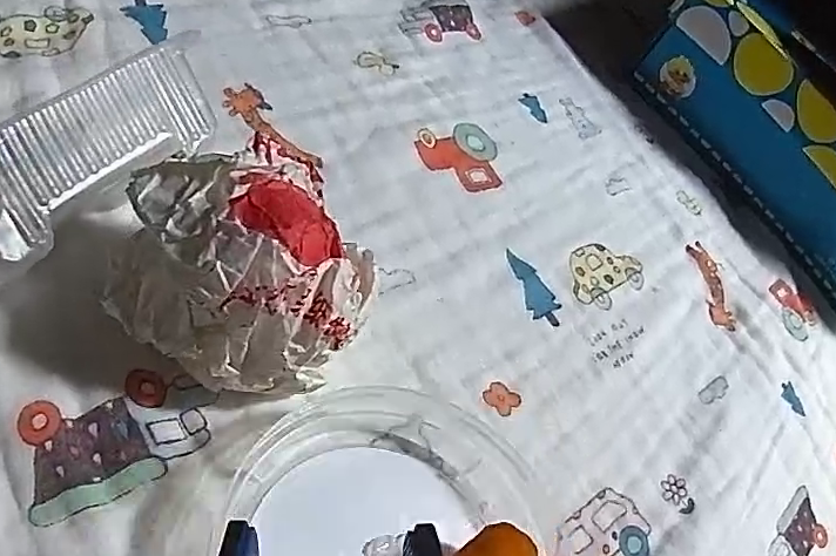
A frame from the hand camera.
Prompt: Report the depth value at the crumpled wrapper. (in meters)
Response: About 0.146 metres

Prompt: How broad is the crumpled wrapper? (in meters)
Response: About 0.060 metres

